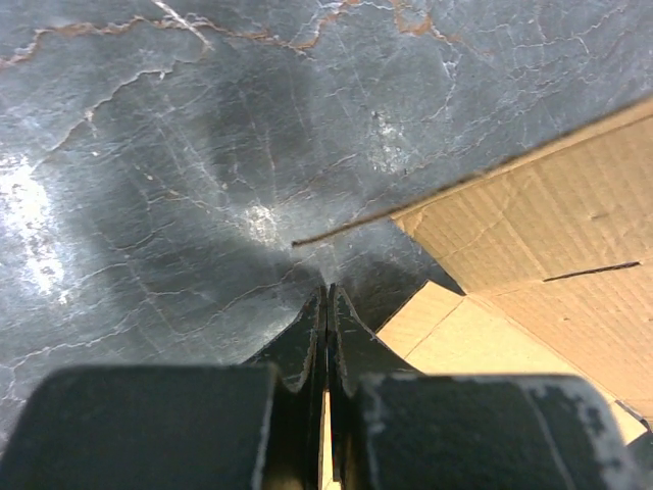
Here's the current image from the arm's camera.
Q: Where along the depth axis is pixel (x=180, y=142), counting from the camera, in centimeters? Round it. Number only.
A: 12
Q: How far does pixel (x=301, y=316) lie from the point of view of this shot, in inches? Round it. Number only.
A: 4
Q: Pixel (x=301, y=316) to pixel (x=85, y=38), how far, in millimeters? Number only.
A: 93
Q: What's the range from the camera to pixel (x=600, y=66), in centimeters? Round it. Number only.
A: 20
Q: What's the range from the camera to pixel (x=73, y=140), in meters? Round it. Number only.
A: 0.11
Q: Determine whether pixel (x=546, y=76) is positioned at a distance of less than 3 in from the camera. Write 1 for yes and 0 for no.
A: 0
